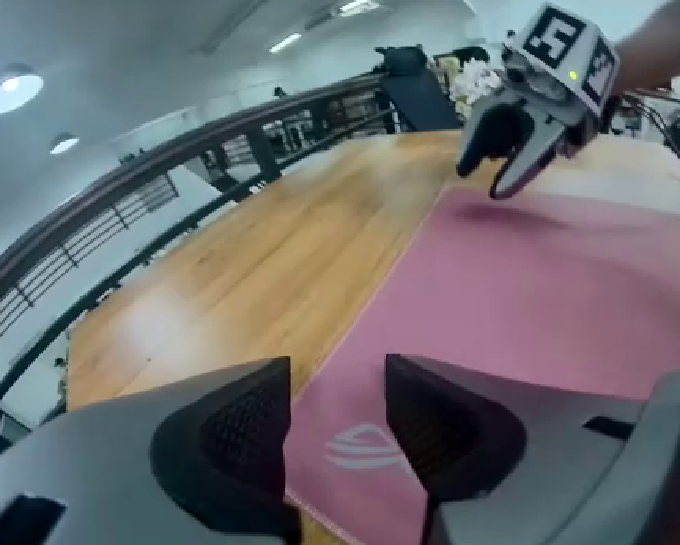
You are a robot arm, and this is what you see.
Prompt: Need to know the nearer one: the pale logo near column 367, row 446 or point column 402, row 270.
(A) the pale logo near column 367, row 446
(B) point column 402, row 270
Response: (A)

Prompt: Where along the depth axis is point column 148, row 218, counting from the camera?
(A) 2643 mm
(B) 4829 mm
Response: (B)

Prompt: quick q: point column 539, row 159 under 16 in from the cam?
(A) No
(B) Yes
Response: (B)

